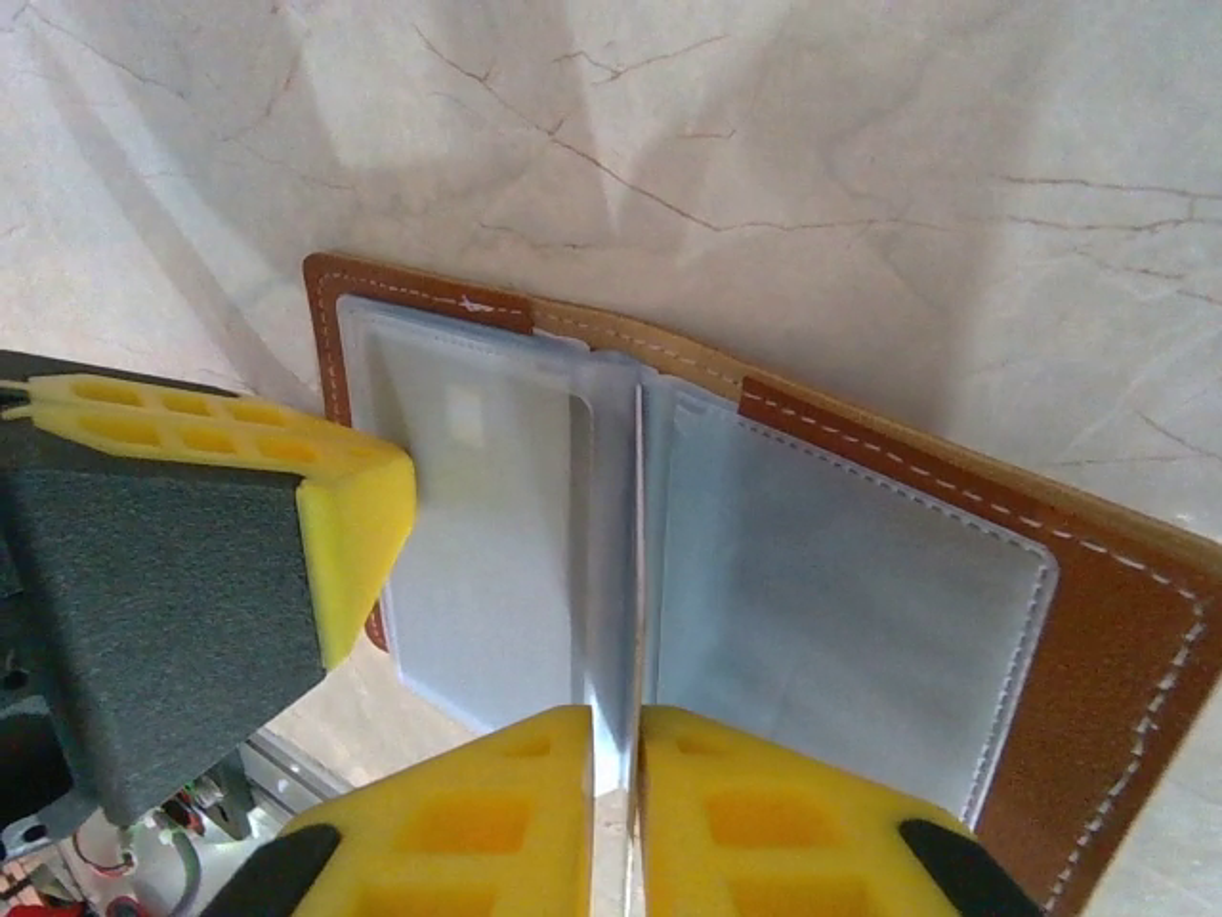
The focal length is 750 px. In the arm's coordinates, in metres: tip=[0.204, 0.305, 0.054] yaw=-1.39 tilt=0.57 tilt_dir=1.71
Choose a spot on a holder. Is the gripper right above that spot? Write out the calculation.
Holder: pixel (1127, 650)
Spot straight below the gripper: (726, 608)
Gap right in the picture ≈ 0.051 m
Gap up in the picture ≈ 0.013 m (measured in the arm's xy plane; from this camera angle, the point appears below the landing spot)
Picture right, in the arm's axes = (cos(yaw), sin(yaw)) = (cos(-1.39), sin(-1.39)) = (0.180, -0.984)
Picture up, in the arm's axes = (-sin(yaw), cos(yaw)) = (0.984, 0.180)
Move = gap right × picture right + gap up × picture up = 0.051 × (0.180, -0.984) + 0.013 × (0.984, 0.180) = (0.022, -0.048) m
Target = tip + move = (0.204, 0.305) + (0.022, -0.048) = (0.226, 0.257) m
Length of the move = √(0.022² + (-0.048)²) = 0.053 m
Lined up (within 0.02 m)? 0.053 ≥ 0.02, so no
